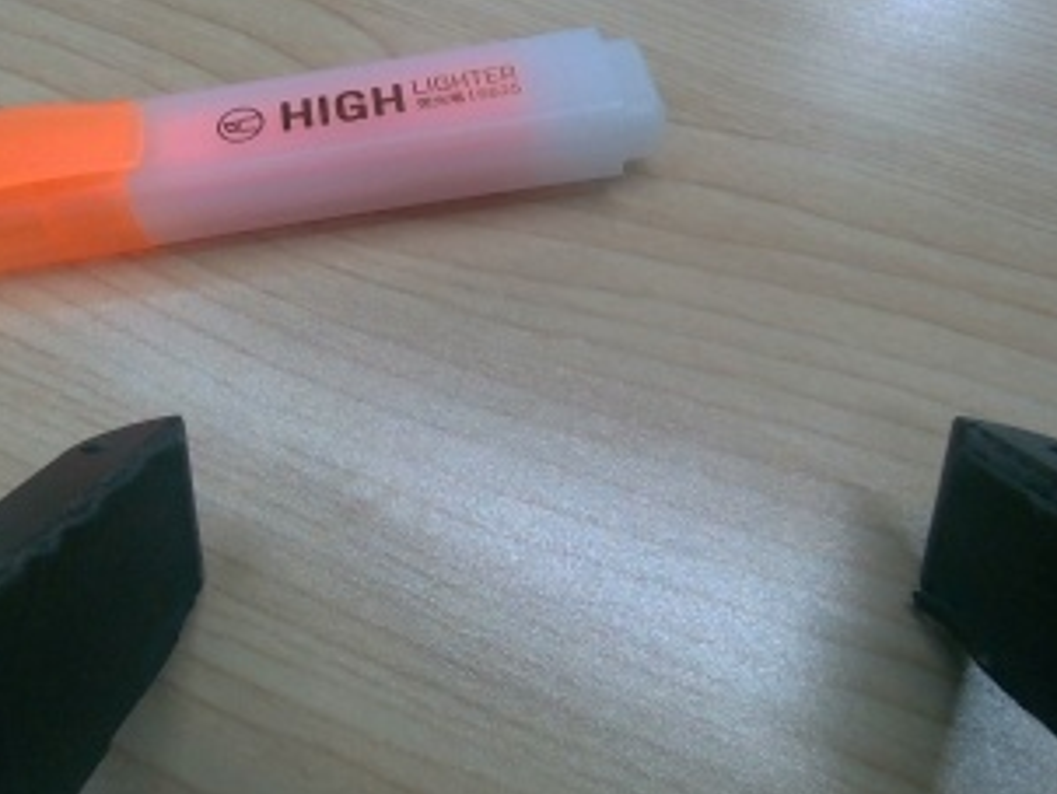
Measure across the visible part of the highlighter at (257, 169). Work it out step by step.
Real span: about 2.3 cm
Edge pixels: (244, 85), (266, 226)
Apparent span = sqrt((266 - 244)^2 + (226 - 85)^2) = 143 px
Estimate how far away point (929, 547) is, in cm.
8.3
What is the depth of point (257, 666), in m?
0.093
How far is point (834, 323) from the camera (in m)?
0.115
